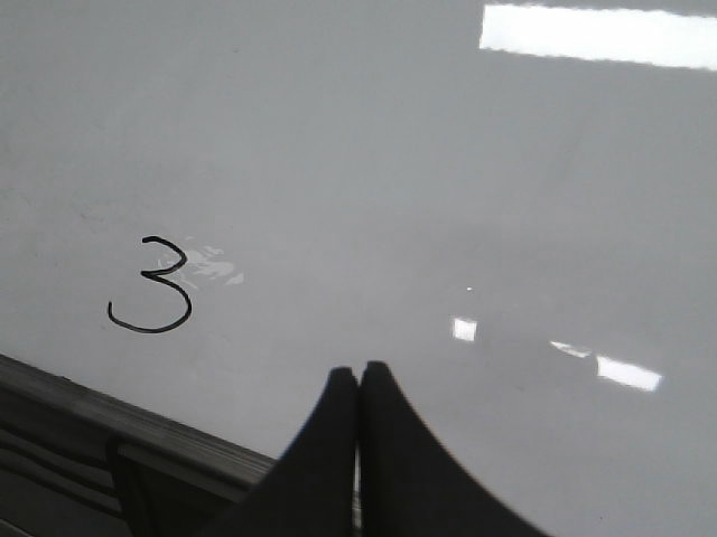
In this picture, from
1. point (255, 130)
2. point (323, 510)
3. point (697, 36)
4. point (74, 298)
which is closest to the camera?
point (323, 510)

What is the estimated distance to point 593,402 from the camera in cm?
29.0

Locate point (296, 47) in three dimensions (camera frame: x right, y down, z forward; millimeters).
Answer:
(-42, -133, 351)

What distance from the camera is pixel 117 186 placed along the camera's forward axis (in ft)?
1.261

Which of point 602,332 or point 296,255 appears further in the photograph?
point 296,255

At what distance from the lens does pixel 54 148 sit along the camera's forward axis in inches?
15.82

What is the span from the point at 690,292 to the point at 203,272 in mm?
283

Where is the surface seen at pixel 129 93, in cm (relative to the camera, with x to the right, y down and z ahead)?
(-16.3, -11.4, 38.5)

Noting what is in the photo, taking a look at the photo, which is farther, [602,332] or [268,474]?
[602,332]

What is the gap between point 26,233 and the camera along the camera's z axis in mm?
405

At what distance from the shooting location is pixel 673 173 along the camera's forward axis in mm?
285

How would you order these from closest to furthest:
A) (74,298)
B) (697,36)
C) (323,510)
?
(323,510)
(697,36)
(74,298)

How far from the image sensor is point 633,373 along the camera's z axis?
0.285 metres

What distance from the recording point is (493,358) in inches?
12.03

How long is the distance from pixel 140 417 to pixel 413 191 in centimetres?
23.3

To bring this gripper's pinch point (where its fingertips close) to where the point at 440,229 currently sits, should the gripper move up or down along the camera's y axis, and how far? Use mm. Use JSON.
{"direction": "up", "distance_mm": 48}

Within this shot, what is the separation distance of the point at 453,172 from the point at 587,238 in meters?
0.082

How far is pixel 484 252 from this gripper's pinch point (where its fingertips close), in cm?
20.8

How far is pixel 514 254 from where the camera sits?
30.5cm

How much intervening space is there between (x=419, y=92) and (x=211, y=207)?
0.502ft

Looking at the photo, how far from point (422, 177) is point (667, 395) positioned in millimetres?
172

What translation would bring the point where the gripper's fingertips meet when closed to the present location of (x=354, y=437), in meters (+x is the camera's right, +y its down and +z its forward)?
(-0.002, -0.002, -0.028)

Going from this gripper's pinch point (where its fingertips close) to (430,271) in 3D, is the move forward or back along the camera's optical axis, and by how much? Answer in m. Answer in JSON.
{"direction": "forward", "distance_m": 0.201}

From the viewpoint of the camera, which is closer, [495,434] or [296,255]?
[495,434]

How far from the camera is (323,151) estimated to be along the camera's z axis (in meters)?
0.342

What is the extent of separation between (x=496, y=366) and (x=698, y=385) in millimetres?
98

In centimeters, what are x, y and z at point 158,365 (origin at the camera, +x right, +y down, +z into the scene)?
(-13.6, 7.2, 36.7)
